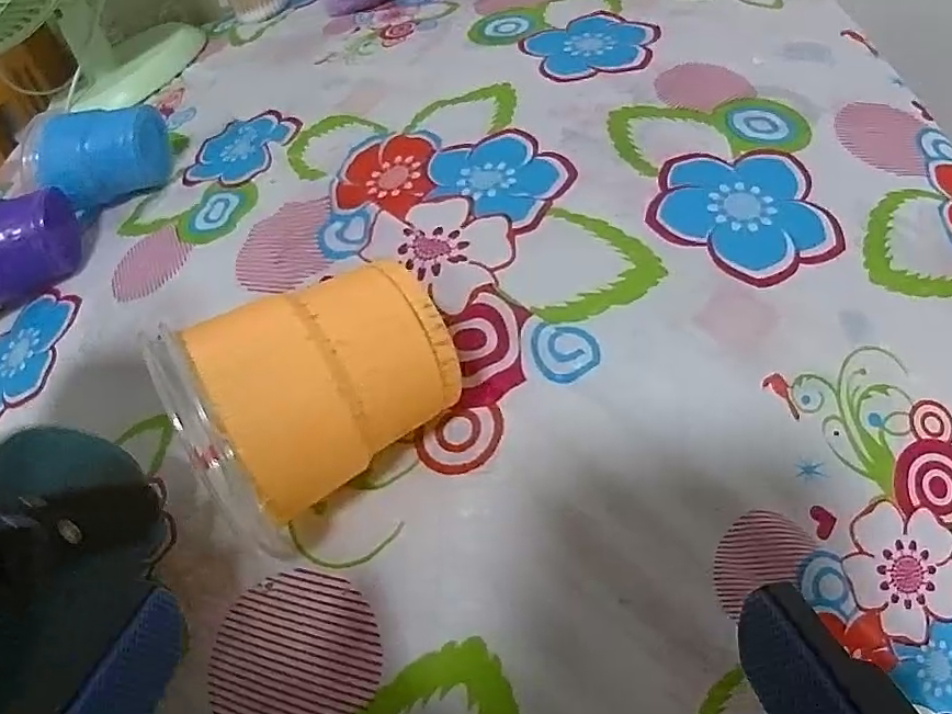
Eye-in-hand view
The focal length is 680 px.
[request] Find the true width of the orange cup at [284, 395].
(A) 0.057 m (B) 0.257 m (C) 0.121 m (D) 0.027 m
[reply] A
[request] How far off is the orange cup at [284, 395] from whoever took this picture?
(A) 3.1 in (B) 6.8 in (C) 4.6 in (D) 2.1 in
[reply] B
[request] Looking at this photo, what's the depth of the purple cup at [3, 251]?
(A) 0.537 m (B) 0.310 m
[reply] B
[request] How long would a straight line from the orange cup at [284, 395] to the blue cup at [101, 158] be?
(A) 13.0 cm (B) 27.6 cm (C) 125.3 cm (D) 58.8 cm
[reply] B
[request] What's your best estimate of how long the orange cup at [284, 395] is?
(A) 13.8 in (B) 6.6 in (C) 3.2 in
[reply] C
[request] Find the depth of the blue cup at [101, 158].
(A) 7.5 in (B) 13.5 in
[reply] B
